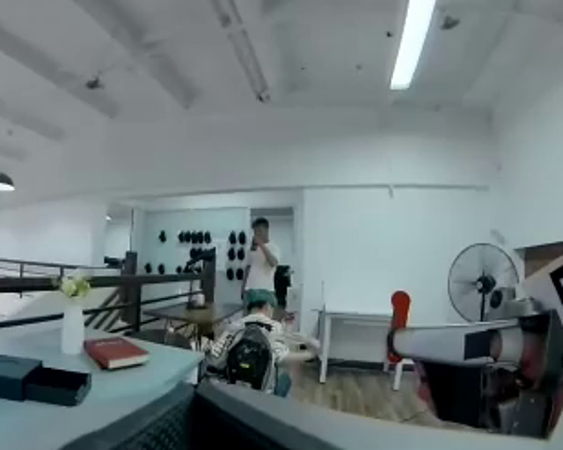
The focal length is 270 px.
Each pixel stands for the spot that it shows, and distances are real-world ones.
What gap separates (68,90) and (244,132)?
8.995 feet

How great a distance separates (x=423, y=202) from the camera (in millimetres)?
3516

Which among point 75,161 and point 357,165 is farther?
point 75,161

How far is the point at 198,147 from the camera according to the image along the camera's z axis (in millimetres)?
4010

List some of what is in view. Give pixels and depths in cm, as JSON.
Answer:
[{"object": "box", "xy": [21, 377], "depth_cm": 41.6}]

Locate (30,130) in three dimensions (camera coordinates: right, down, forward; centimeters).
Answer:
(-447.1, -195.7, 362.7)

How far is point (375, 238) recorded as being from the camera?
11.343 ft

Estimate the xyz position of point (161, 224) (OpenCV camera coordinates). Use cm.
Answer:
(-257.1, -5.3, 562.1)

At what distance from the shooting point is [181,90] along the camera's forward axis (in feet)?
12.266

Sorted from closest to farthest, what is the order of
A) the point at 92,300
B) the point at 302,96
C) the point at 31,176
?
1. the point at 92,300
2. the point at 302,96
3. the point at 31,176

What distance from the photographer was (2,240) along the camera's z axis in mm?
4222

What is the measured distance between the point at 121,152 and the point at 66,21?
2.387 meters

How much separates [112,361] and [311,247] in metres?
2.890

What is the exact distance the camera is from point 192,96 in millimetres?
4004

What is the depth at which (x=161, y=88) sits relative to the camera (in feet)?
11.115

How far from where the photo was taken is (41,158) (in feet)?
14.503

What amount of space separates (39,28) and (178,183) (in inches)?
110.39

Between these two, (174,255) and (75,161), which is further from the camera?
(174,255)
